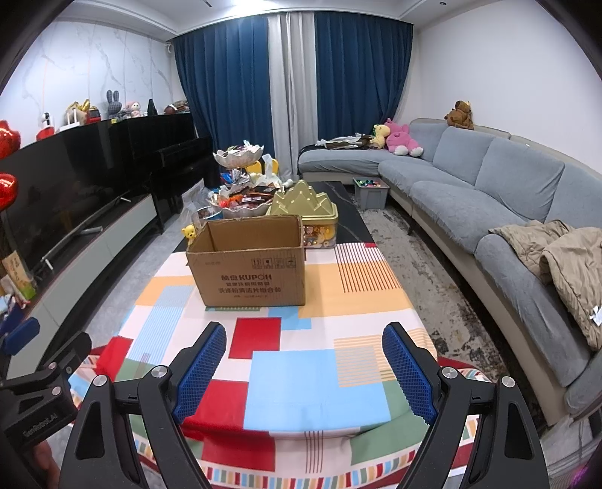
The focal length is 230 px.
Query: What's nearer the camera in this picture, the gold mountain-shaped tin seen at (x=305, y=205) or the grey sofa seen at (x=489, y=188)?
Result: the gold mountain-shaped tin
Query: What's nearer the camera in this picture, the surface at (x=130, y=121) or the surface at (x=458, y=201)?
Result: the surface at (x=458, y=201)
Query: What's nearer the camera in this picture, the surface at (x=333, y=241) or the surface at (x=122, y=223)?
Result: the surface at (x=333, y=241)
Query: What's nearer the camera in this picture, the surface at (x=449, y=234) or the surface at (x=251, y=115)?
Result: the surface at (x=449, y=234)
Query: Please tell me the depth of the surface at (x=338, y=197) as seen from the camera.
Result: 1.047 metres
